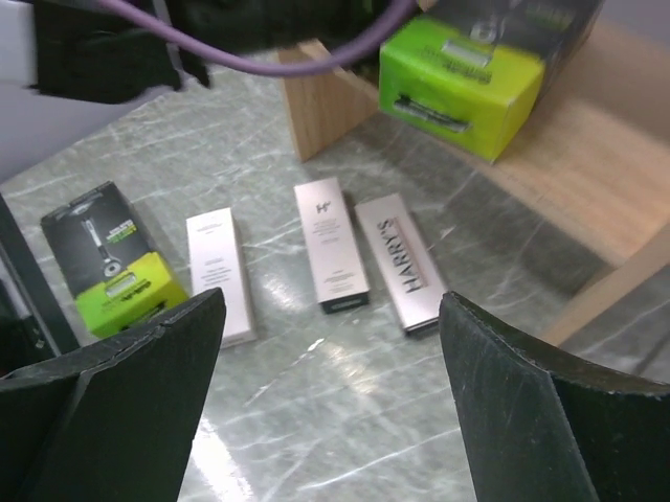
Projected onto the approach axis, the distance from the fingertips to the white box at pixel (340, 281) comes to 18.0 cm.
